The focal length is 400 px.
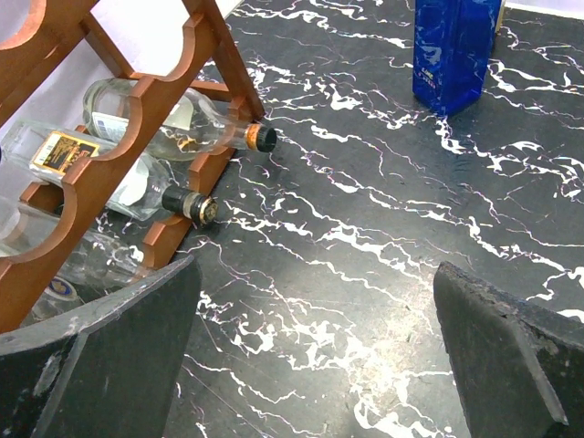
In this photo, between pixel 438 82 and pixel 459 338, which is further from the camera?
pixel 438 82

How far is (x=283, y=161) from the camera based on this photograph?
1.564 ft

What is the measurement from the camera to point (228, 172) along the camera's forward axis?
1.615ft

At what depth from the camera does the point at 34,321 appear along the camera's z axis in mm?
360

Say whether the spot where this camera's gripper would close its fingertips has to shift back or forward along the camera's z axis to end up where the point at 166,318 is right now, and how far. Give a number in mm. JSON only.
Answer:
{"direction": "back", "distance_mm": 27}

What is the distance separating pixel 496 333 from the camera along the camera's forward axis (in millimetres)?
92

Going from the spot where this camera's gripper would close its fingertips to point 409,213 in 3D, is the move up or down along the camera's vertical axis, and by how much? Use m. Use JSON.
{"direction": "up", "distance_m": 0.024}

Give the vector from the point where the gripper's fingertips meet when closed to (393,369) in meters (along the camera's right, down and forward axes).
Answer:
(0.079, 0.109, 0.181)

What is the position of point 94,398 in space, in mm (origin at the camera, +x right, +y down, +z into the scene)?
(-41, 38, 85)

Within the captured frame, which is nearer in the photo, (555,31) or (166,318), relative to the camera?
(166,318)

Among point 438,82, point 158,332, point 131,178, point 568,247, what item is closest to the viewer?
point 158,332

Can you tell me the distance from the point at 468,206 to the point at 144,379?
356mm

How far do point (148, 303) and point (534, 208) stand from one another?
0.375 metres

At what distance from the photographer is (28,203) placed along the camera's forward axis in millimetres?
502

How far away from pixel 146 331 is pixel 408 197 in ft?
1.128

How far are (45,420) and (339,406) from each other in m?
0.296

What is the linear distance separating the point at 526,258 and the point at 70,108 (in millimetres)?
577

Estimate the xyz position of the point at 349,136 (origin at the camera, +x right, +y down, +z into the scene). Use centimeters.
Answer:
(7.0, -9.9, 46.9)

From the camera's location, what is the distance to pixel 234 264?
42.5cm

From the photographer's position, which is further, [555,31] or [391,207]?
[555,31]

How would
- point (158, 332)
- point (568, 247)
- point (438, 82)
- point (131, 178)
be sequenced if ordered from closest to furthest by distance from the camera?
point (158, 332) → point (568, 247) → point (438, 82) → point (131, 178)

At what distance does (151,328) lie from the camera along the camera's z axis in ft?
0.368

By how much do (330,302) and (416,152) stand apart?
0.634 ft

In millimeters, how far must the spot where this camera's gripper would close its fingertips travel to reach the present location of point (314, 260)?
254

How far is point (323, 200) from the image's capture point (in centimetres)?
43.4

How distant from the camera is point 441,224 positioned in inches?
15.09

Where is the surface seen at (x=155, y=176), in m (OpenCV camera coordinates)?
(-0.149, -0.047, 0.446)
